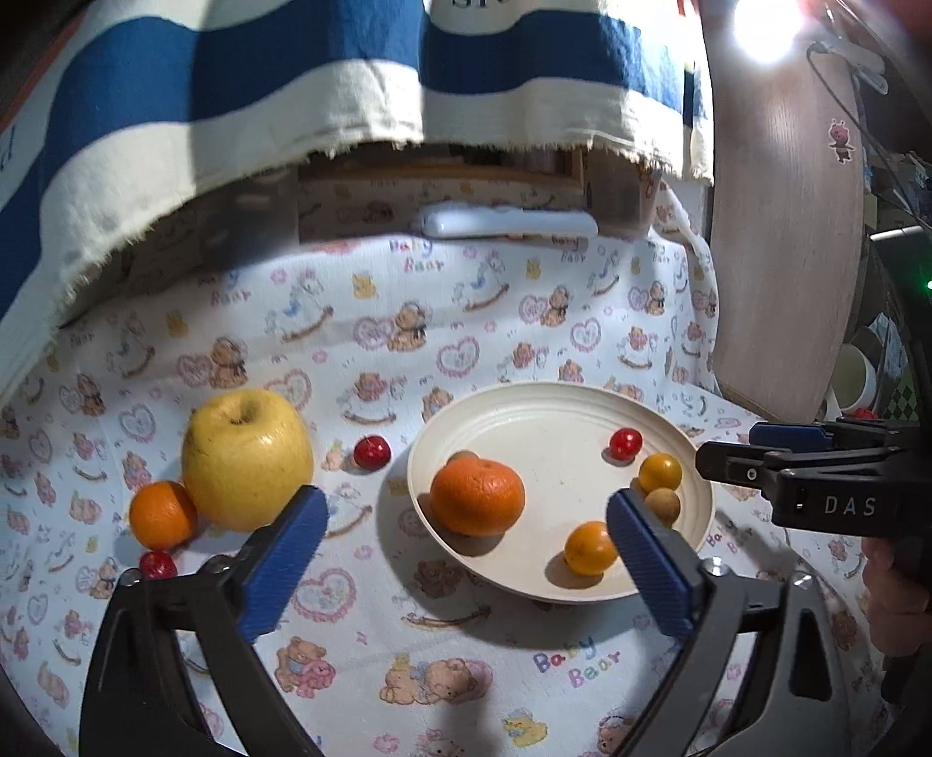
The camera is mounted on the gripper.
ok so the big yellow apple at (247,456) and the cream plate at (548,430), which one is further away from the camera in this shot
The cream plate

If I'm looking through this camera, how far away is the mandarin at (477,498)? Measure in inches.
Approximately 6.5 inches

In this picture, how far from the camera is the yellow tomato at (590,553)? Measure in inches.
Approximately 5.9 inches

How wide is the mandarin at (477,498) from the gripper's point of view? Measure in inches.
Approximately 1.9 inches

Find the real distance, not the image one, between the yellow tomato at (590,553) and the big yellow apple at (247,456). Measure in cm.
Approximately 17.9 centimetres

